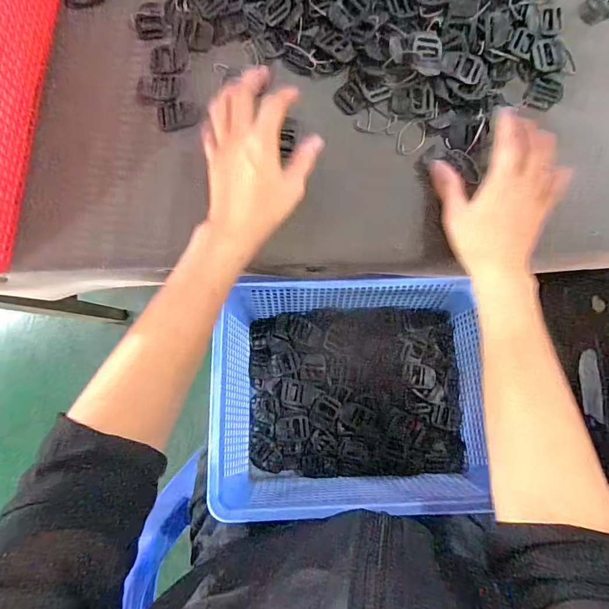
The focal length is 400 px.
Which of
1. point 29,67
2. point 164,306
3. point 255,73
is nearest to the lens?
point 164,306

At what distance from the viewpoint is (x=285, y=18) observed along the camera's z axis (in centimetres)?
38.6

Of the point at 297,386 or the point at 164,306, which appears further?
the point at 297,386

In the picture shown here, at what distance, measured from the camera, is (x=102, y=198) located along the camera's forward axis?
37.9 cm

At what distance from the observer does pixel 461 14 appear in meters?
0.379

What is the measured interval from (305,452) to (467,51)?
447 millimetres

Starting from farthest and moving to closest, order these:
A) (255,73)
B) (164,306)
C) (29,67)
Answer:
(29,67), (255,73), (164,306)

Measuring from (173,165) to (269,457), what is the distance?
0.335m

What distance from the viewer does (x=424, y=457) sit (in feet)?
1.487

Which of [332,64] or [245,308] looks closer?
[332,64]

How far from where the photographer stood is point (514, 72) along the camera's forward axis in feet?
1.252

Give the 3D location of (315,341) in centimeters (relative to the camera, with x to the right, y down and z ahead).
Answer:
(1.3, 4.5, 48.5)

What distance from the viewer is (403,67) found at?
379 millimetres

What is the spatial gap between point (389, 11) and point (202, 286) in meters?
0.319

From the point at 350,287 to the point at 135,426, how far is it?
290 mm

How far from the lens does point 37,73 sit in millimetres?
385

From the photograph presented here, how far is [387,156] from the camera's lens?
0.382m

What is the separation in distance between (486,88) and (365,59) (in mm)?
117

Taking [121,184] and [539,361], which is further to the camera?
[121,184]

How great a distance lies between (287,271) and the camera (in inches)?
15.18

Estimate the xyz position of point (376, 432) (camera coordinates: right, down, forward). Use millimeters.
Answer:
(83, 147, 459)

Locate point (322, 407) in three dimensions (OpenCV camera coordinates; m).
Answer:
(0.021, 0.122, 0.473)

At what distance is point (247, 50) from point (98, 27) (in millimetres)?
155
